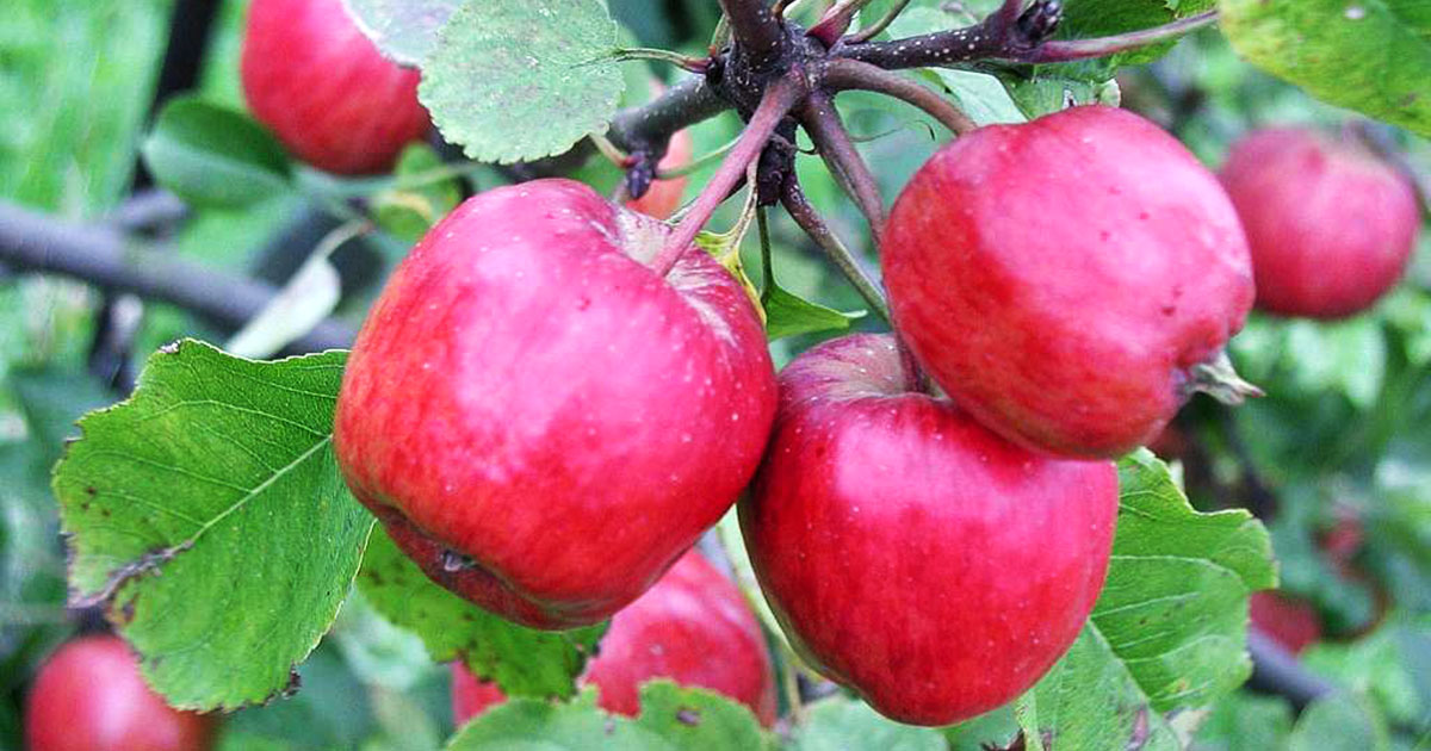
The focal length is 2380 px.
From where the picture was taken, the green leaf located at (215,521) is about 0.440 m away.
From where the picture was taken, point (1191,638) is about 0.483 m away.
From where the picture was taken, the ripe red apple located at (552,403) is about 0.361 m away.
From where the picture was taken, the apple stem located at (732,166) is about 0.397 m away.
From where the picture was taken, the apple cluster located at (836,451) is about 0.387 m away.
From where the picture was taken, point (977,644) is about 0.386 m away.
